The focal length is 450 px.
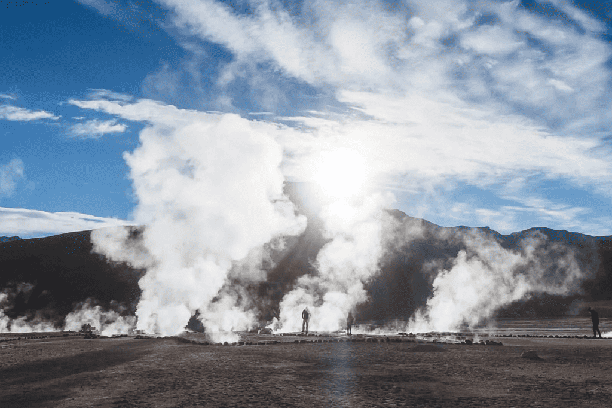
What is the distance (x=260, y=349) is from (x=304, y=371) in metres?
7.70

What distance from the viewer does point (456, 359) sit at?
17.0m

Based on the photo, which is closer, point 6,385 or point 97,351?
point 6,385

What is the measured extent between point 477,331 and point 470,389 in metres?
32.0

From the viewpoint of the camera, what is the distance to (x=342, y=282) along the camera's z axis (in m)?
77.6

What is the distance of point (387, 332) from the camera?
4031 centimetres

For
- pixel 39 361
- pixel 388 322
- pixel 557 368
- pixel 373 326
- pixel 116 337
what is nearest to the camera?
pixel 557 368

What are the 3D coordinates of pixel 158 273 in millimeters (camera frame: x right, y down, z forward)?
(-11082, 5216, 34031)

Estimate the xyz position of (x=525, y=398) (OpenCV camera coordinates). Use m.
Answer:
(4.78, 4.22, 9.88)

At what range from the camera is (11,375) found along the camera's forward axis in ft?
45.3

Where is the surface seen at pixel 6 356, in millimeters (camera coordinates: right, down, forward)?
(-12825, 6534, 19438)

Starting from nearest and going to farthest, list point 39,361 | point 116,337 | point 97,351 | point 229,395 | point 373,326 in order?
point 229,395 < point 39,361 < point 97,351 < point 116,337 < point 373,326

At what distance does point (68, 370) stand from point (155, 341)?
12.1m

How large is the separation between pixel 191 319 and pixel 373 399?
5279cm

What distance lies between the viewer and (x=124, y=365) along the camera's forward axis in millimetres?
15852

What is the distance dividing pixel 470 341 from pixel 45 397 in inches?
811

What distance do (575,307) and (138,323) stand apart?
71.3 m

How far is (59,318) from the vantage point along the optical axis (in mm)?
71750

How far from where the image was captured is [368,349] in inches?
853

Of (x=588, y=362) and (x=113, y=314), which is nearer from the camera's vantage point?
(x=588, y=362)

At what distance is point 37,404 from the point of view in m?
9.70

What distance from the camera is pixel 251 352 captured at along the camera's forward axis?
66.3ft
